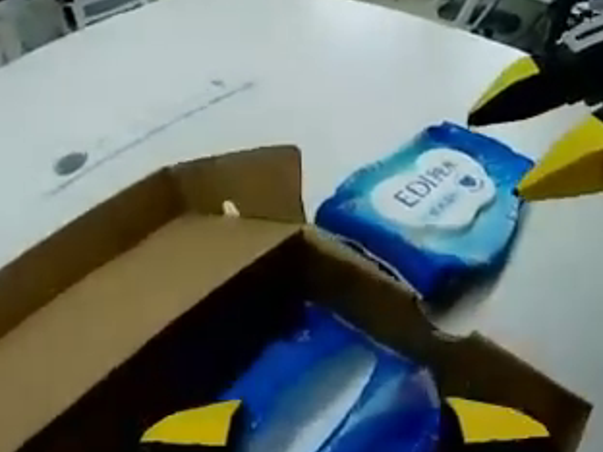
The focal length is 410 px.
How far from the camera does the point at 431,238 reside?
10.14 inches

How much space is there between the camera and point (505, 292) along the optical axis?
26.3 centimetres

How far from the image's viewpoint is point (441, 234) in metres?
0.260

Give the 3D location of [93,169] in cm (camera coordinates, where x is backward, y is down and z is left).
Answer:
(-37.9, -5.8, 21.5)

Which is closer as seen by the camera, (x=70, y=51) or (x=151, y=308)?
(x=151, y=308)

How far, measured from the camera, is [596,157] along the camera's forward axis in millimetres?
120

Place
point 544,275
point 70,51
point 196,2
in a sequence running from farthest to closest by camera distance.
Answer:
point 196,2, point 70,51, point 544,275

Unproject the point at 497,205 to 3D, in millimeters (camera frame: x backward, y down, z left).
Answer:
(-282, -15, -147)

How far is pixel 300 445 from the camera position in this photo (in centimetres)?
15.2

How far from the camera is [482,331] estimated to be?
24.2 cm

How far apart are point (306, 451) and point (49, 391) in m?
0.111

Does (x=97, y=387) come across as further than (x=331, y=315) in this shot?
No

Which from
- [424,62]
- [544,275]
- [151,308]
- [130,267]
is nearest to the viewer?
[151,308]

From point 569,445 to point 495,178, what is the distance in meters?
0.232

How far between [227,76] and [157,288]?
0.397m

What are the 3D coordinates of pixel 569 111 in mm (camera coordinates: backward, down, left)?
(-461, -162, -366)

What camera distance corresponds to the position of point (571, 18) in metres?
0.684

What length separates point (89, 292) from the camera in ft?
0.762

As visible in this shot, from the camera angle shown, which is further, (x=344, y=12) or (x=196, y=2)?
(x=196, y=2)

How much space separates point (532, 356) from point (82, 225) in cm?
31.7

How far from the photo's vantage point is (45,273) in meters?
0.242

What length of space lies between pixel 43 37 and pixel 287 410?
3.013m

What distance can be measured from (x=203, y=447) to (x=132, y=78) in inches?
22.37
